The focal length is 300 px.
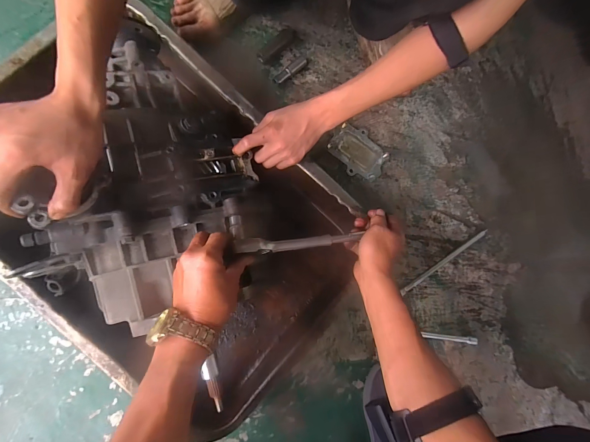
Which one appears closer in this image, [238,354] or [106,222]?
[106,222]

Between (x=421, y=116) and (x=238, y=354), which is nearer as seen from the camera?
(x=238, y=354)

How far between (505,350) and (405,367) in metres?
0.448

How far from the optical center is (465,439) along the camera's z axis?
26.9 cm

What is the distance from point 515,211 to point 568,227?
203mm

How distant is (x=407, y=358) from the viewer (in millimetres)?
321

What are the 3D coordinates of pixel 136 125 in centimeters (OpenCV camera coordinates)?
(-21.0, -12.8, 39.4)

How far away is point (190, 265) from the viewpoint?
326 mm

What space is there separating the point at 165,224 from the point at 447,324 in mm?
571

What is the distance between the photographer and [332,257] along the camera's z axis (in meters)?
0.558

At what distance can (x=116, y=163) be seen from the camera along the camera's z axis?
14.72 inches

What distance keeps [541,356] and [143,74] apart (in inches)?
36.14

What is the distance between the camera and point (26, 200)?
0.277 meters

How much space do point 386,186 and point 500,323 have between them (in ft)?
1.239

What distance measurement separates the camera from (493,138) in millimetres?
753

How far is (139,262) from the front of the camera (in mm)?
361

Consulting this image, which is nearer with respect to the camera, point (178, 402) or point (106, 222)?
point (178, 402)

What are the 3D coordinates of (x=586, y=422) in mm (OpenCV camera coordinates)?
(619, 427, 628)

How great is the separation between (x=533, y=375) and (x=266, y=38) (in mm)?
892

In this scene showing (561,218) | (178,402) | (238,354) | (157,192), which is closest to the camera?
(178,402)

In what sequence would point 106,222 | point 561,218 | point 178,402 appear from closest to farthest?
1. point 178,402
2. point 106,222
3. point 561,218

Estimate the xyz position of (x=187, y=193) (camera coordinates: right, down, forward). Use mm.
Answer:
(-140, -36, 388)

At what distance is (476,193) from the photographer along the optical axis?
644 mm
